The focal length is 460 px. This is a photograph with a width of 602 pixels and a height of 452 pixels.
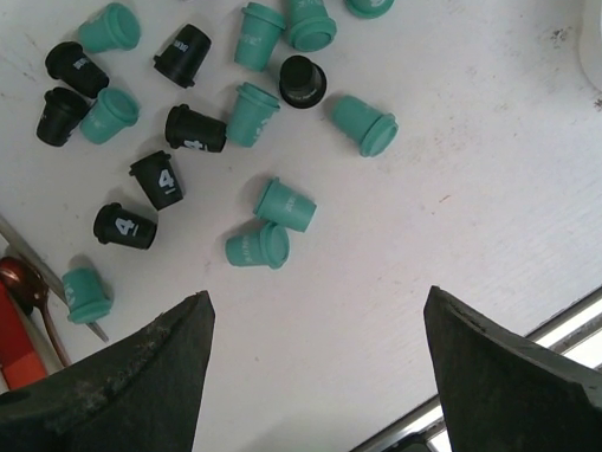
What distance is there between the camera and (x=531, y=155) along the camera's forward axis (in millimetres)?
339

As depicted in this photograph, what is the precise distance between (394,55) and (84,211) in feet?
0.971

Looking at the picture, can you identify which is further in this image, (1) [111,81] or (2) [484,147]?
(1) [111,81]

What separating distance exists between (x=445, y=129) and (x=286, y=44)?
0.459 ft

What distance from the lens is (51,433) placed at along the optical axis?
0.058 m

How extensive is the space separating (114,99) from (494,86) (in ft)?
0.964

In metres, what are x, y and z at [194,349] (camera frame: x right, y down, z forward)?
(-0.029, 0.033, 0.124)

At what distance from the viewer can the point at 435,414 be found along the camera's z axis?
0.361 meters

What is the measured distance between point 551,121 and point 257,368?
29.8 cm

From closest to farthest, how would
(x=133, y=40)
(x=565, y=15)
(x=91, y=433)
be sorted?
(x=91, y=433), (x=565, y=15), (x=133, y=40)

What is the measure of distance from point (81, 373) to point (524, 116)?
1.122ft

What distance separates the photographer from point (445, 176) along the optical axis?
351 millimetres

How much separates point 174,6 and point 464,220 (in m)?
0.291

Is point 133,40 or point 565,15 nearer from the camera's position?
point 565,15

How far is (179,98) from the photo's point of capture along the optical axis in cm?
38.6

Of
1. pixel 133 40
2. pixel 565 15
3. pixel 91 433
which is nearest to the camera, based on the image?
pixel 91 433

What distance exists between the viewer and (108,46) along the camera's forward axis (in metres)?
0.376

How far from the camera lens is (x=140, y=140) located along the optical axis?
1.298 ft

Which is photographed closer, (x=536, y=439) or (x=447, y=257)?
(x=536, y=439)

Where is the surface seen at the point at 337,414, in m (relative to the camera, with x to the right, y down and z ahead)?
(0.030, 0.155, 0.381)

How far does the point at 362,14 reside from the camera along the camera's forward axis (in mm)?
347

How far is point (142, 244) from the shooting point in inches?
15.00

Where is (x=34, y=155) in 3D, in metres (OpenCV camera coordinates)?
(-0.244, -0.064, 0.416)
